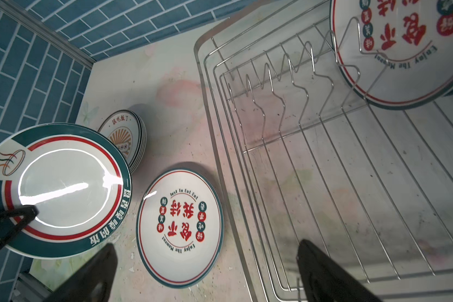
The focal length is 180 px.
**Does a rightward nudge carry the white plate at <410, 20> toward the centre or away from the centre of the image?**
Away from the centre

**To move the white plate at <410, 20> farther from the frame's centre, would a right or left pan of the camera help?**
Left

